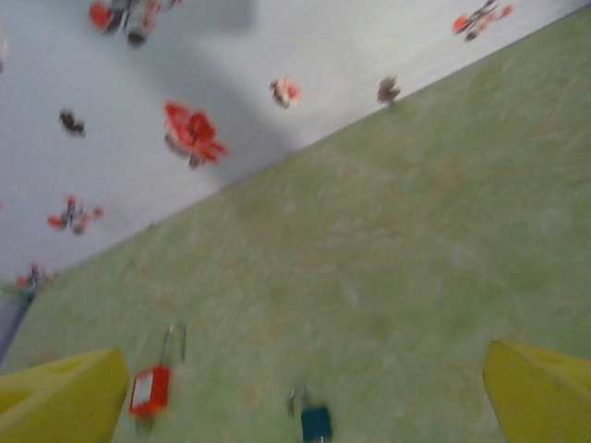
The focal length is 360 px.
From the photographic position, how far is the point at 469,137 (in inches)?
16.40

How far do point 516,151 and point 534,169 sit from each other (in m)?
0.031

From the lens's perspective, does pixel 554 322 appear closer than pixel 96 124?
Yes

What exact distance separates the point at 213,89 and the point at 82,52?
168mm

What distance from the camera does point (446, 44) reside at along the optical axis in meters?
0.472

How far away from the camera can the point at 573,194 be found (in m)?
0.318

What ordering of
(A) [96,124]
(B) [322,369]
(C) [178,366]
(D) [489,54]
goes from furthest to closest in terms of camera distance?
(A) [96,124] > (D) [489,54] > (C) [178,366] > (B) [322,369]

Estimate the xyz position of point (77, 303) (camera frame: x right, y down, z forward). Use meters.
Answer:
(-0.410, 0.150, 0.661)

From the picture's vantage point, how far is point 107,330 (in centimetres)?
56.0

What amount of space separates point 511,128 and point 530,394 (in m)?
0.394

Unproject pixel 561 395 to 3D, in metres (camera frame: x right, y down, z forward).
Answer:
(0.050, 0.033, 0.067)

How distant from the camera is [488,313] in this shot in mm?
296

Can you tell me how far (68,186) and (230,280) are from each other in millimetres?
357

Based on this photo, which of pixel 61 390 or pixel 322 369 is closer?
pixel 61 390

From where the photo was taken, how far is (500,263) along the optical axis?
0.315 metres

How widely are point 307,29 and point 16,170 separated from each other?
1.694 feet

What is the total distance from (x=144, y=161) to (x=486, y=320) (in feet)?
1.736

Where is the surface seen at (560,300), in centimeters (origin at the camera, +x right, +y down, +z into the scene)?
(20.4, 6.1, 27.5)

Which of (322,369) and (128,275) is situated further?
(128,275)

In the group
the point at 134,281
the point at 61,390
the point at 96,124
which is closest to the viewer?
the point at 61,390

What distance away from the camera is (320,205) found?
0.478 m

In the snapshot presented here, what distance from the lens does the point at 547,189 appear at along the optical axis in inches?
13.08

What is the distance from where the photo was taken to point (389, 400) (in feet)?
0.972
